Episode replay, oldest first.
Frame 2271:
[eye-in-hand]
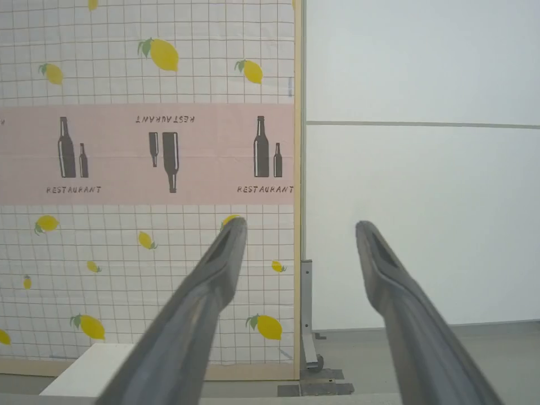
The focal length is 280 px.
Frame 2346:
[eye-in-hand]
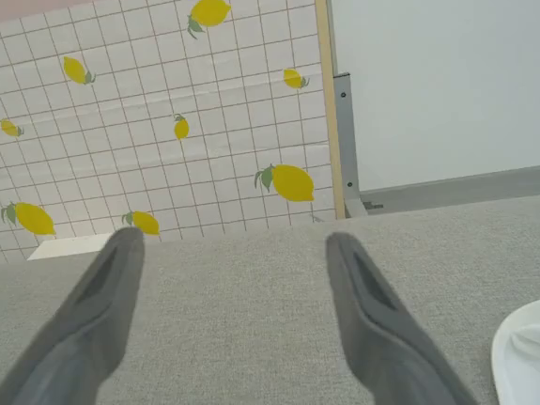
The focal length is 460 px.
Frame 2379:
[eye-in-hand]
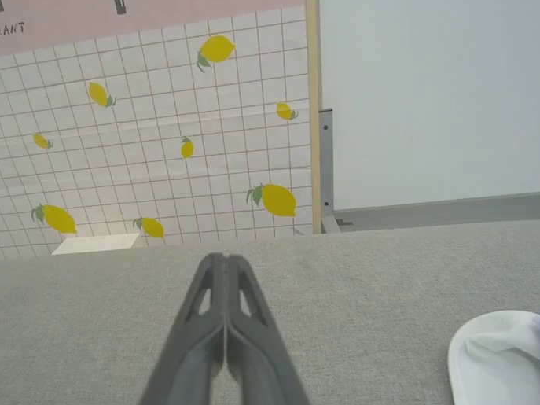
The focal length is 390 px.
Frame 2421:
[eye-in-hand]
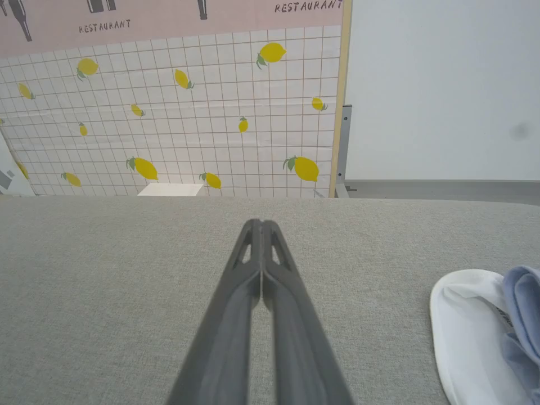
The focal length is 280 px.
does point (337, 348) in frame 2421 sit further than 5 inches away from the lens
yes
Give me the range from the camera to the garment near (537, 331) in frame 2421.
7.9 inches
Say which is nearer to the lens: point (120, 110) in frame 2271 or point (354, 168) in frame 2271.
point (120, 110) in frame 2271
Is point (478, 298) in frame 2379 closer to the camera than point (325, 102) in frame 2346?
yes
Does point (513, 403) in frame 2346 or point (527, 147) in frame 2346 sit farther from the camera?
point (527, 147) in frame 2346
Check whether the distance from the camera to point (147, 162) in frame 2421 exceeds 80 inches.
no
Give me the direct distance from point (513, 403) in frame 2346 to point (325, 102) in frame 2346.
26.2 inches
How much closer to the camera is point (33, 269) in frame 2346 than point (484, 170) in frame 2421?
22.3 inches
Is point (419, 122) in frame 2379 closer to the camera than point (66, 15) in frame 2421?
no
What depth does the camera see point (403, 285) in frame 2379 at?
13.7 inches
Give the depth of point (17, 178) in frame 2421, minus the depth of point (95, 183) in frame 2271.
7.7 inches
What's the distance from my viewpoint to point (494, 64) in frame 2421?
33.3 inches
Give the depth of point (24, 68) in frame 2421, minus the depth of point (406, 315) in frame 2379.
19.7 inches
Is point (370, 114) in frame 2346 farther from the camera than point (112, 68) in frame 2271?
yes
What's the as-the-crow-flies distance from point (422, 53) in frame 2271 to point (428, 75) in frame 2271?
3.0 inches
